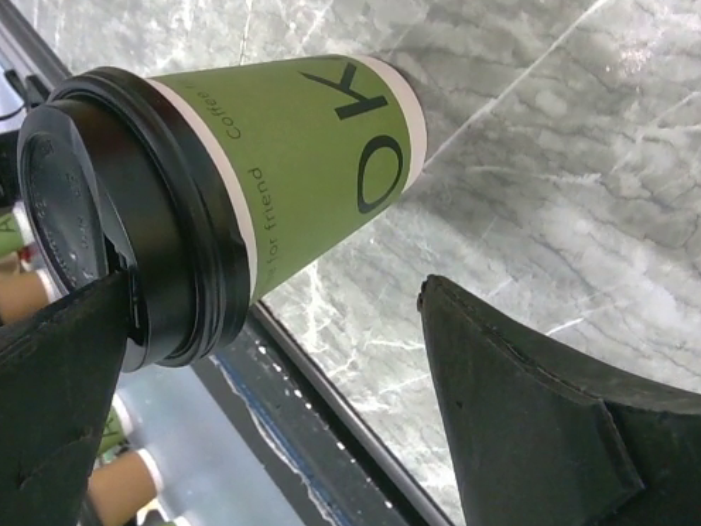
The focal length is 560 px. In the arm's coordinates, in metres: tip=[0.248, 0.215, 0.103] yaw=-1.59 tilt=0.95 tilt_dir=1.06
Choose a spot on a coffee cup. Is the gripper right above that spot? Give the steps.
Coffee cup: at (257, 205)
Spot straight below the gripper: (276, 285)
Error right in the image ~ -0.005 m
Error up in the image ~ 0.022 m
Image right, in the arm's axes = (cos(yaw), sin(yaw)) = (cos(-1.59), sin(-1.59)) = (-0.019, -1.000)
Image up, in the arm's axes = (-sin(yaw), cos(yaw)) = (1.000, -0.019)
Move = error right * image right + error up * image up = -0.005 * (-0.019, -1.000) + 0.022 * (1.000, -0.019) = (0.022, 0.005) m
New position = tip + move = (0.248, 0.215) + (0.022, 0.005) = (0.270, 0.220) m
Length of the move = sqrt(0.022**2 + 0.005**2) = 0.023 m
Lined up (within 0.02 m)? 0.023 >= 0.02, so no
